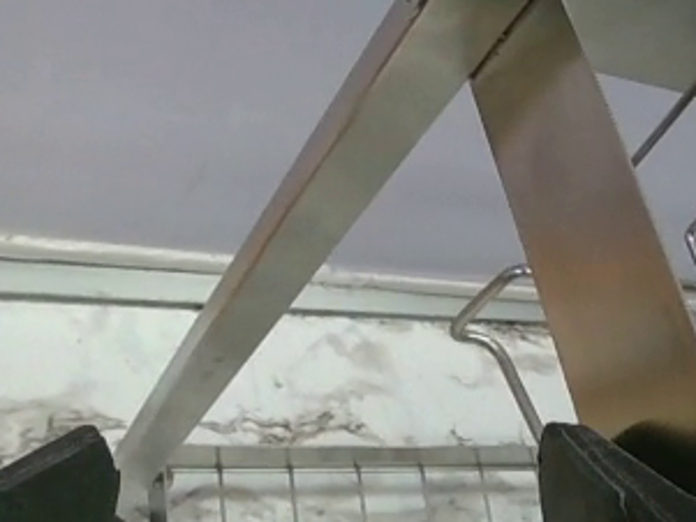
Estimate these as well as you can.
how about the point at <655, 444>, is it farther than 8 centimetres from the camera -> Yes
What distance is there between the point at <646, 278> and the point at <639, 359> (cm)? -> About 1.3 centimetres
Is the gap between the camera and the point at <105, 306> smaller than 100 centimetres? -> Yes
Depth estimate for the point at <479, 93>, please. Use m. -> About 0.185 metres
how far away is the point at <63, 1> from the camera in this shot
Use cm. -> About 38.8 centimetres
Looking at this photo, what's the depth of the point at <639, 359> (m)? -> About 0.140 metres
